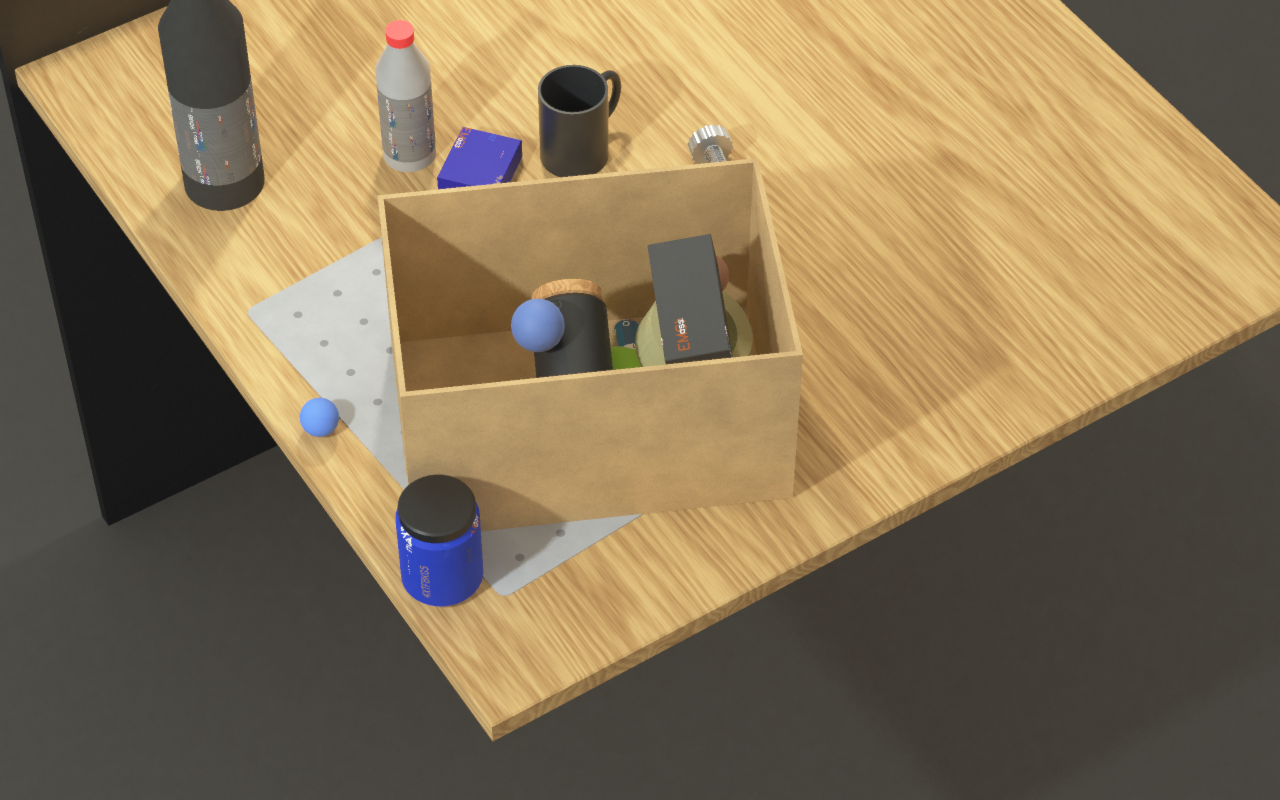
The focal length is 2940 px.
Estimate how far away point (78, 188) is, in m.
3.516
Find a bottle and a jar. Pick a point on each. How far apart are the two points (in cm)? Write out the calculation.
Bottle: at (405, 101), depth ≈ 314.6 cm
Jar: at (439, 540), depth ≈ 277.2 cm
Gap across the image ≈ 45.5 cm
Depth gap = 314.6 - 277.2 = 37.4 cm
Total distance = sqrt(gap across the image^2 + depth gap^2) = sqrt(45.5^2 + 37.4^2) = 58.9 cm
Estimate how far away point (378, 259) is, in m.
3.145
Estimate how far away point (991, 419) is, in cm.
301.0
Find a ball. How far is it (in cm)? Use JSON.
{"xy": [319, 417], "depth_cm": 296.3}
